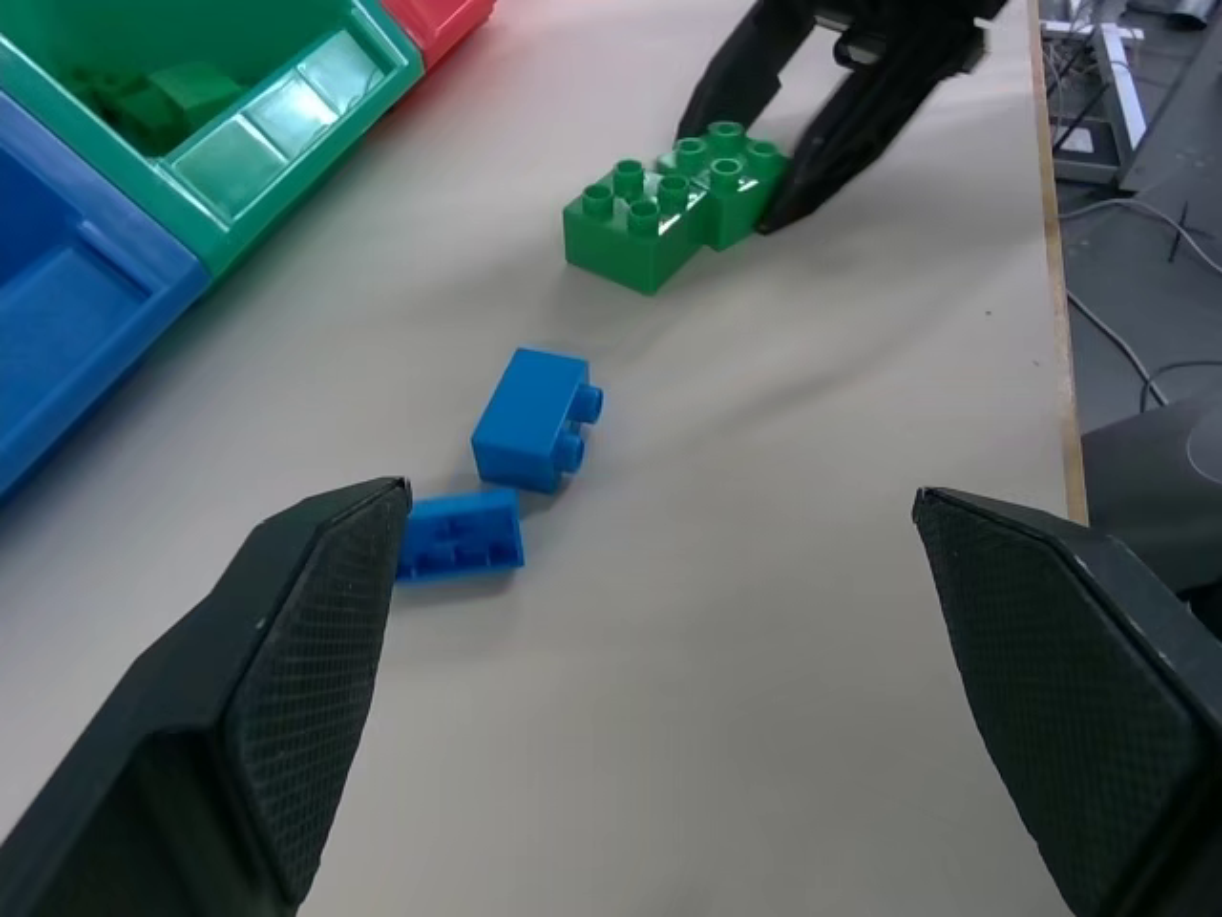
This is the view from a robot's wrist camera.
* **the green block at x=634, y=224 est. width:** 3.9 centimeters
* **farther from camera (the green block at x=634, y=224 vs the blue block at x=527, y=444):** The green block
